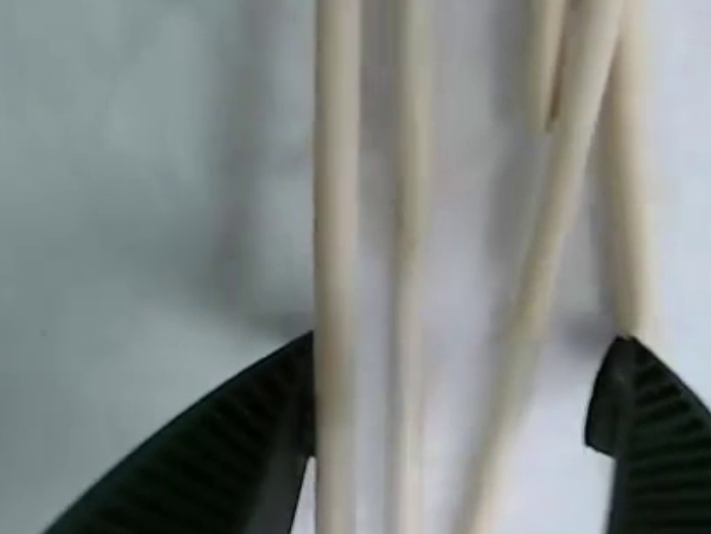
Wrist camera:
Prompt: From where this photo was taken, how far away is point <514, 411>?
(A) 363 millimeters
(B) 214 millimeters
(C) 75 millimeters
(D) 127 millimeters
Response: D

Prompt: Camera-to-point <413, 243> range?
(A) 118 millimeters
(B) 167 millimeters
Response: A

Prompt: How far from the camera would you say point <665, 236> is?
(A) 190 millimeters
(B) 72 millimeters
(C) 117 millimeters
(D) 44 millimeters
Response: C

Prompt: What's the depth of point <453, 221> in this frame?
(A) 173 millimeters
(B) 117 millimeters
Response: B

